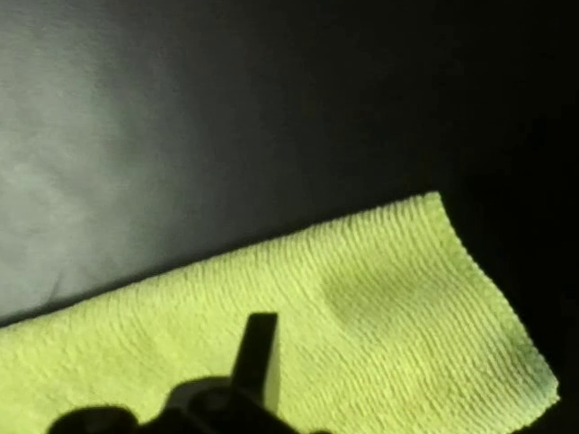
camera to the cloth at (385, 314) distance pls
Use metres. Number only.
0.179
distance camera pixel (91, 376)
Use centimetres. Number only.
20.8
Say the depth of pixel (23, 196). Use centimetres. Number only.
20.8
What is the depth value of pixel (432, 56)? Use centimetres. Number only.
16.2
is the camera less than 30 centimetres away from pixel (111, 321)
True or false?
True.
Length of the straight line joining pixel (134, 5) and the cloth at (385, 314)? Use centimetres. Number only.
10.6
